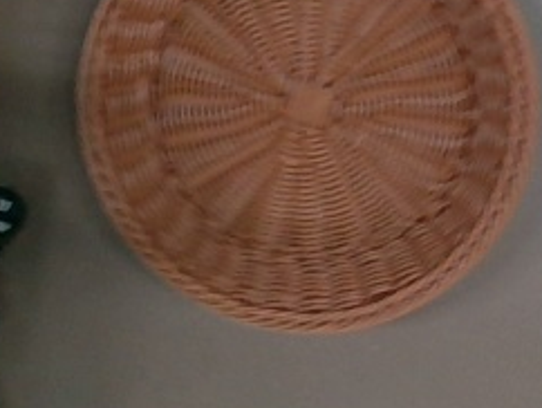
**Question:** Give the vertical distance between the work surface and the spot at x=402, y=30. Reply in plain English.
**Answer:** Its height is 19 millimetres.

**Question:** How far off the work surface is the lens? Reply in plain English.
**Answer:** The camera is at 597 millimetres.

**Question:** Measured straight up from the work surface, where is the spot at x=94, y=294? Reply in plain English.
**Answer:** It's 0 millimetres up.

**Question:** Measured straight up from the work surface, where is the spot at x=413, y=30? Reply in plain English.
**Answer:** Its height is 19 millimetres.

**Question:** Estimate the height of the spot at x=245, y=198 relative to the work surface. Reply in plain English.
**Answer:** Its height is 16 millimetres.

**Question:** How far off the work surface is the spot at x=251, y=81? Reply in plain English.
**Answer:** Its height is 19 millimetres.

